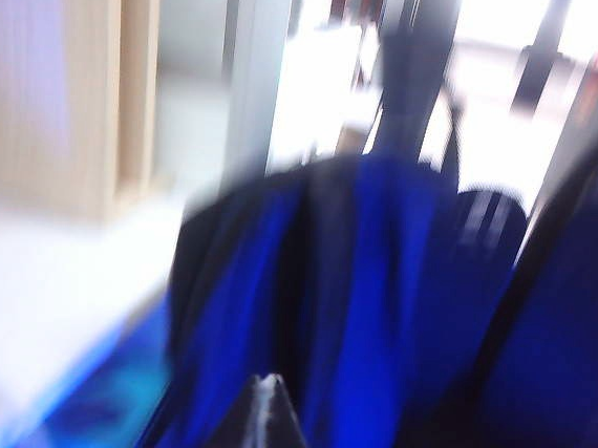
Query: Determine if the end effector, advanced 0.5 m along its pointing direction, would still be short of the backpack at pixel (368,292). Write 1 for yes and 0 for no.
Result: 0
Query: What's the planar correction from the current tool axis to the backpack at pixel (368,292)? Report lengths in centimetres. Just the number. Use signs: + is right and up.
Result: +5.7, -20.8
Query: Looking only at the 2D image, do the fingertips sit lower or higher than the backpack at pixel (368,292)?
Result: lower
